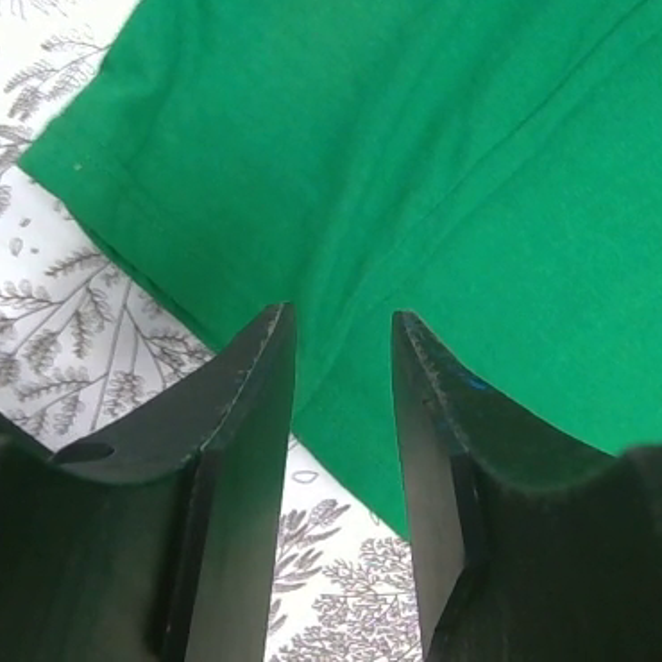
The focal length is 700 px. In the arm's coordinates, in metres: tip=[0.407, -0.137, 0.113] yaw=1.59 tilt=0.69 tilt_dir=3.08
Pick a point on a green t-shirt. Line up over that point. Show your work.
Green t-shirt: at (562, 81)
Going straight down, the gripper lands at: (327, 245)
Offset right in the picture ≈ 0.076 m
Offset up in the picture ≈ 0.054 m
Picture right, in the arm's axes = (cos(yaw), sin(yaw)) = (cos(1.59), sin(1.59)) = (-0.019, 1.000)
Picture up, in the arm's axes = (-sin(yaw), cos(yaw)) = (-1.000, -0.019)
Move = offset right × picture right + offset up × picture up = 0.076 × (-0.019, 1.000) + 0.054 × (-1.000, -0.019) = (-0.055, 0.075) m
New position = tip + move = (0.407, -0.137) + (-0.055, 0.075) = (0.352, -0.062) m
Distance to move = √((-0.055)² + 0.075²) = 0.093 m
Lined up before the move (within 0.02 m)? 0.093 ≥ 0.02, so no
